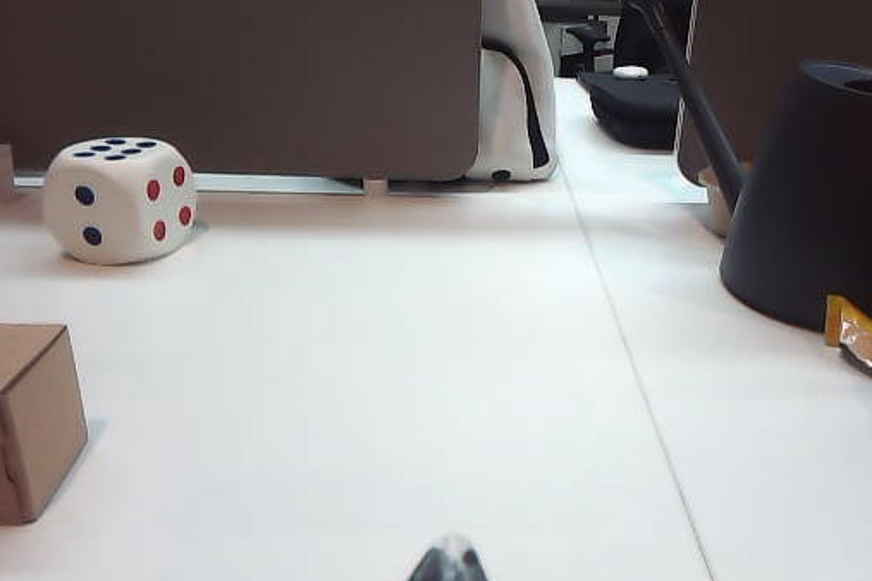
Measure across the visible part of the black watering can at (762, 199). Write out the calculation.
Real span ≈ 17.5 cm
Edge pixels: (722, 278), (832, 62)
Span in the image = sqrt((832 - 722)^2 + (278 - 62)^2) = 242 px
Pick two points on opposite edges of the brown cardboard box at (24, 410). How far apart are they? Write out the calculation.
Real span ≈ 8.8 cm
Edge pixels: (24, 325), (24, 521)
Span in the image = 521 - 325 = 196 px
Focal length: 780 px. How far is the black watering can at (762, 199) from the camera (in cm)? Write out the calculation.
Depth = focal length * real span / span in the image = 780 * 17.5 / 242 = 56.4 cm
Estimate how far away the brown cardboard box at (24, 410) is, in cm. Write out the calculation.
Depth = focal length * real span / span in the image = 780 * 8.8 / 196 = 35.0 cm
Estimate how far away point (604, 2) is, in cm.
359.5
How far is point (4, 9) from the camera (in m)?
0.676
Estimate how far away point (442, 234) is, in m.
0.688
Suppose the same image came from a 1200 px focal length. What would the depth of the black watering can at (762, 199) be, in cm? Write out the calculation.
Depth = focal length * real span / span in the image = 1200 * 17.5 / 242 = 86.8 cm
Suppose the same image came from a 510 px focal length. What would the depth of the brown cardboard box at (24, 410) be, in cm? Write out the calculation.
Depth = focal length * real span / span in the image = 510 * 8.8 / 196 = 22.9 cm
